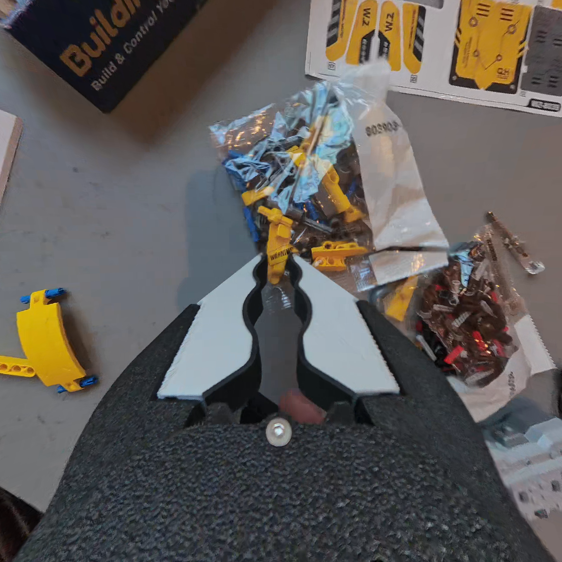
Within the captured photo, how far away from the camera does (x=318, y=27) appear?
5.96 inches

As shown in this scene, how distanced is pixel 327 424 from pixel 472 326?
176 millimetres

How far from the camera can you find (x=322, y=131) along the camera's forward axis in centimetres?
13.9

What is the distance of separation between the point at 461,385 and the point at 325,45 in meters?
0.25

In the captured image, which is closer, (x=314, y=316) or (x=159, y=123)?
(x=314, y=316)

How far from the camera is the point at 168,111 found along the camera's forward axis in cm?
15.0

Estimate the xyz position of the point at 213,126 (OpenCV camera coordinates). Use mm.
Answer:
(-44, -99, 152)

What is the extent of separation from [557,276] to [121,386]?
288mm

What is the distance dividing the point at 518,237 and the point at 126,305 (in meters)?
0.29

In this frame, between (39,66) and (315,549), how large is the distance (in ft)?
0.82

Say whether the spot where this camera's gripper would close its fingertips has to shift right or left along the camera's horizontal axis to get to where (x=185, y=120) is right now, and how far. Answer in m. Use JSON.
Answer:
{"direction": "left", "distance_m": 0.061}

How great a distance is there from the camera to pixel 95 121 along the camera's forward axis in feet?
0.48

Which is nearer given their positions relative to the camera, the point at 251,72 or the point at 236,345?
the point at 236,345

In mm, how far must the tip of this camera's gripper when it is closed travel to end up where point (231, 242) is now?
38

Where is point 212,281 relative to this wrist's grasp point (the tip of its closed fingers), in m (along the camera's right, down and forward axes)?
(-0.048, 0.015, 0.013)

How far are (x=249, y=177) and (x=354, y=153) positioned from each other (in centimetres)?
6.4

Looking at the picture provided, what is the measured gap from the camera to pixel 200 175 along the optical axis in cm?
15.7

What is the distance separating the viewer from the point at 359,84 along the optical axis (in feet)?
0.46

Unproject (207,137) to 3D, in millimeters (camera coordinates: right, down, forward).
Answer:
(-48, -94, 154)

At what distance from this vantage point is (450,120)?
0.541 feet

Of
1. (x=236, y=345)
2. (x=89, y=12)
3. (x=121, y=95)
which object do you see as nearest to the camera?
(x=236, y=345)

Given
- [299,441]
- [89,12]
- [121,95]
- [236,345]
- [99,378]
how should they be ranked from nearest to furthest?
1. [299,441]
2. [236,345]
3. [89,12]
4. [121,95]
5. [99,378]

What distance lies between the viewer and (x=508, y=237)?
6.90 inches

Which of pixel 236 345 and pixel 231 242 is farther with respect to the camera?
pixel 231 242

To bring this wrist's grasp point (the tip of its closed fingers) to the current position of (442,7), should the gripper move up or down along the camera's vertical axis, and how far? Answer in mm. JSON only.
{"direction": "up", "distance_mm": 166}

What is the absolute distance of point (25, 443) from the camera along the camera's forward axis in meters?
0.17

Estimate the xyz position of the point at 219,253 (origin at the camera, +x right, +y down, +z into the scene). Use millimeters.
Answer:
(-43, -19, 164)
